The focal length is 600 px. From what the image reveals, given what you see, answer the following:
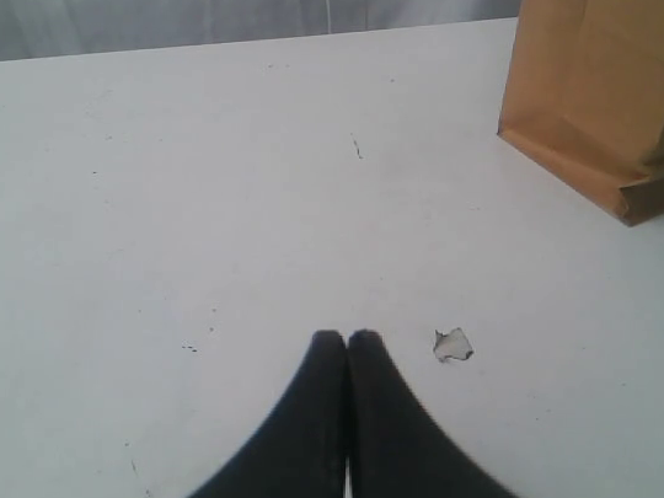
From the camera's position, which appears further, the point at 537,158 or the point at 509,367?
the point at 537,158

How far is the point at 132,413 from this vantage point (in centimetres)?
29.8

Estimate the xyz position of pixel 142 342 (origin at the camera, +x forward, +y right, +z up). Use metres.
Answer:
(0.334, -0.103, -0.050)

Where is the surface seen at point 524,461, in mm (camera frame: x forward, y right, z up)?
(270, 83, -92)

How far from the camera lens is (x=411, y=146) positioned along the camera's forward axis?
1.604 ft

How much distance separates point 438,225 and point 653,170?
13.3 centimetres

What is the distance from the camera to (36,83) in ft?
2.050

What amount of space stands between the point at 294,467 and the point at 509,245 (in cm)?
33.3

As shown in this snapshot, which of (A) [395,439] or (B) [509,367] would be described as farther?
(B) [509,367]

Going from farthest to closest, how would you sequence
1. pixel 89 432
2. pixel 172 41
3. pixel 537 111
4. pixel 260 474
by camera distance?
pixel 172 41
pixel 537 111
pixel 89 432
pixel 260 474

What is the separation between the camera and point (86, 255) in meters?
0.396

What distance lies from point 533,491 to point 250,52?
546 mm

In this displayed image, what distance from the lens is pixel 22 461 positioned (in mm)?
282

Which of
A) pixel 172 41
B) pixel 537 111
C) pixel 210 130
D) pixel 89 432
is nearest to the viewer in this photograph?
pixel 89 432

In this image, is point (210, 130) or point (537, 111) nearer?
point (537, 111)

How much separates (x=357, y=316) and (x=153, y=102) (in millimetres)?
348

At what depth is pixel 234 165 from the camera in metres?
0.477

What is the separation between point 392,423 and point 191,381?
24.5 centimetres

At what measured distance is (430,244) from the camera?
38.9 centimetres

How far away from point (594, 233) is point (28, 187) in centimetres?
40.7

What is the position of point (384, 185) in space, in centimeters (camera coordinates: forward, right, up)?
(44.6, 3.9, 4.7)

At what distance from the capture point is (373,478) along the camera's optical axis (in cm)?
7.2

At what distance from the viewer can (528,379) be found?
0.303 m
